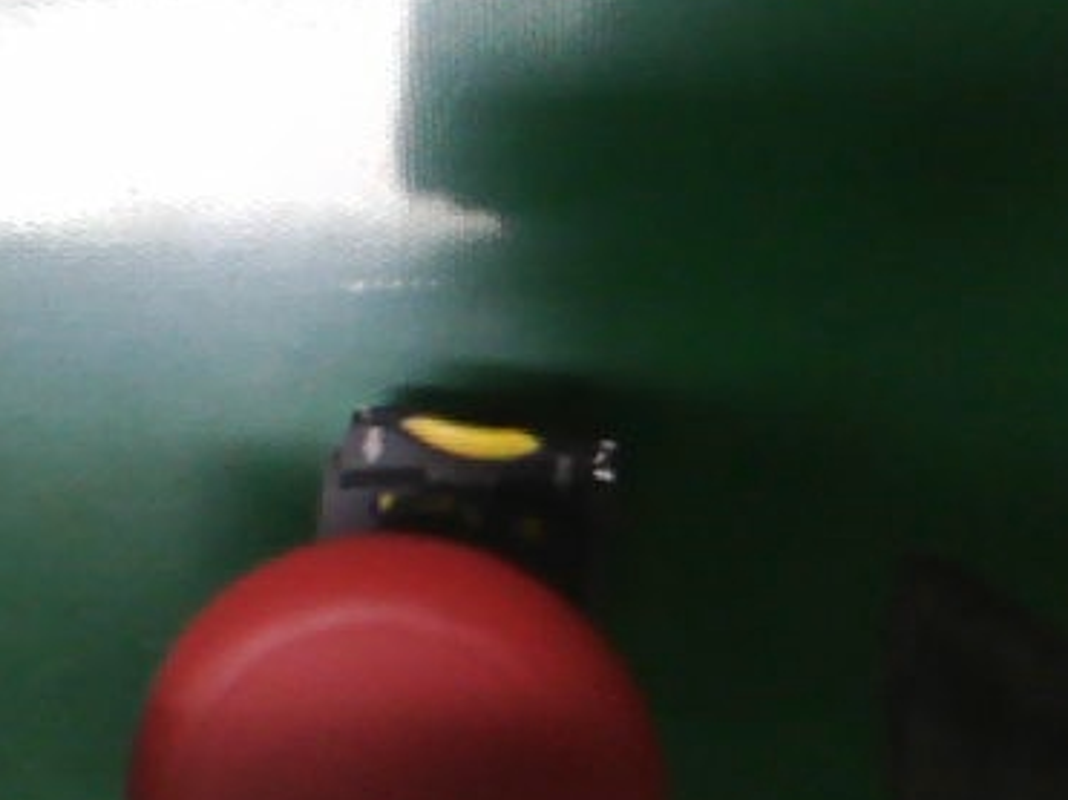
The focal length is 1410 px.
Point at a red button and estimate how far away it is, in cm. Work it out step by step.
Location: (398, 764)
Edge pixels: (133, 778), (663, 778)
Span in pixels = 663 - 133 = 530 px
Physical span ~ 4.5 cm
Depth = focal length * physical span / span in pixels = 1410 * 4.5 / 530 = 12.0 cm
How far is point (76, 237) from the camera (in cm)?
17.8
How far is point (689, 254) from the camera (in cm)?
16.8
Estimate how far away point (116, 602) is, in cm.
18.0
